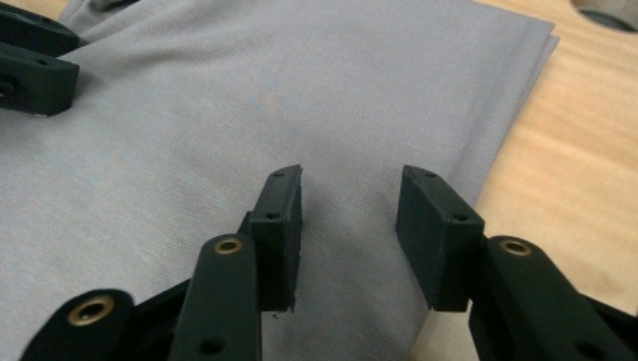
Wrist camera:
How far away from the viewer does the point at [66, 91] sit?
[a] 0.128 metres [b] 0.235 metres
a
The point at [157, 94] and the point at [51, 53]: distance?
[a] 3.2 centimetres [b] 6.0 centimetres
b
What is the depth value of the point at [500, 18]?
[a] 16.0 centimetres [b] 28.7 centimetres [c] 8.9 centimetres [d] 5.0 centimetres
a
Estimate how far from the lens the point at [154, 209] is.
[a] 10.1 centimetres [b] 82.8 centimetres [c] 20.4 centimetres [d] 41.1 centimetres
a
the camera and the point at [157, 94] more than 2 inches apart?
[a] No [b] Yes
b
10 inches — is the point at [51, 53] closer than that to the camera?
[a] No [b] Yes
b
